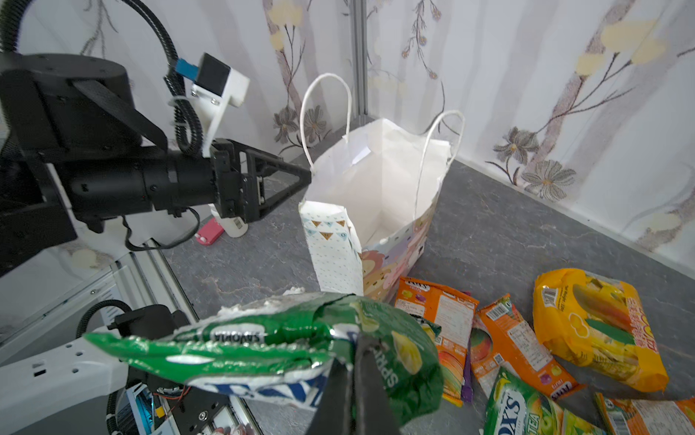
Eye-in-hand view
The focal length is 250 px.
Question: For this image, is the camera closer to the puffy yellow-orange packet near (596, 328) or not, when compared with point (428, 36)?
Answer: Yes.

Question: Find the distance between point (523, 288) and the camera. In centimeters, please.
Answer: That's 48.7 cm.

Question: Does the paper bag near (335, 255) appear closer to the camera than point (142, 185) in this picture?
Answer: No.

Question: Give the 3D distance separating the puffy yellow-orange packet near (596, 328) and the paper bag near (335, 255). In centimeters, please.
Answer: About 41.8 cm.

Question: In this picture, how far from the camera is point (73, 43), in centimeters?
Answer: Looks like 38.8 cm.

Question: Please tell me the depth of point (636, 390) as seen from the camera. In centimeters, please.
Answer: The depth is 38.5 cm.

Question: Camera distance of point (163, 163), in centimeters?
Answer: Close to 24.3 cm.

